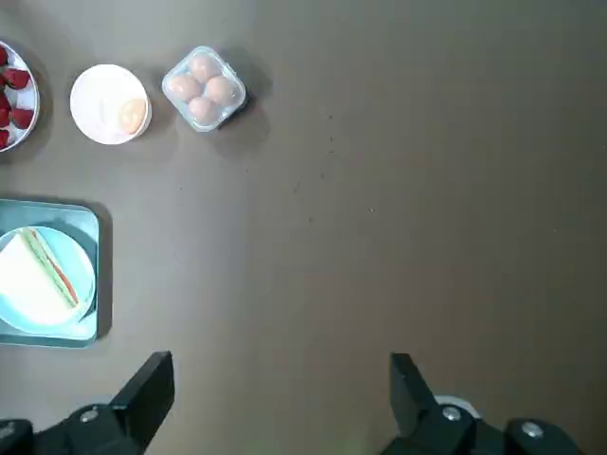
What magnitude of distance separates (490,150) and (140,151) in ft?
1.912

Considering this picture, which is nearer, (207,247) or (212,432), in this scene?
(207,247)

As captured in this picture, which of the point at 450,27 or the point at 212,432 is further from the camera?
the point at 212,432

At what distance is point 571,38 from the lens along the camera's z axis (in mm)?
588

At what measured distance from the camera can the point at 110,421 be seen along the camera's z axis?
3.67 inches

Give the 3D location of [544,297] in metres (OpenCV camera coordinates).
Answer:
(0.422, 0.120, 0.640)

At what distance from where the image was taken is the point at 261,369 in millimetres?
654

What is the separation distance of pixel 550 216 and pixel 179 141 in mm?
639

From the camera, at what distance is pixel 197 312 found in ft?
2.103

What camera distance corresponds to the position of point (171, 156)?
1.996 ft

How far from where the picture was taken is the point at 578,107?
0.601 metres

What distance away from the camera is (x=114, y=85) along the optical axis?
1.885ft

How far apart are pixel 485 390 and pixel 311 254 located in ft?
1.321

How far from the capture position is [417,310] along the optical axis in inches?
25.28

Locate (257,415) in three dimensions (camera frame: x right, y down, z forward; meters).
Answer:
(-0.086, 0.340, 0.664)

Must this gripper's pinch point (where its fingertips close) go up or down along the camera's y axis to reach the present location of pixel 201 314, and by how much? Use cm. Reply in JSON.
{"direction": "down", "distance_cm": 9.5}

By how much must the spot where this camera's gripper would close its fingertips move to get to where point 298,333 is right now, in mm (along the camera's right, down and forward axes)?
(-3, 129, 491)

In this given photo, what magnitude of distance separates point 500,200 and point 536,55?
0.786 ft

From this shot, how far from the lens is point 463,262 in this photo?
63.2 cm

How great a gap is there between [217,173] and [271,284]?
0.687 feet

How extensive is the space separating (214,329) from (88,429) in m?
0.580

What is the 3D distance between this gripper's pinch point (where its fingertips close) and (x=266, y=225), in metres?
0.475

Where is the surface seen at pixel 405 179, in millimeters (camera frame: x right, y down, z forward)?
(169, -83, 615)

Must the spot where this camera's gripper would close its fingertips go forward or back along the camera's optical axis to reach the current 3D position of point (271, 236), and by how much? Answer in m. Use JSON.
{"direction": "forward", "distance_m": 0.470}
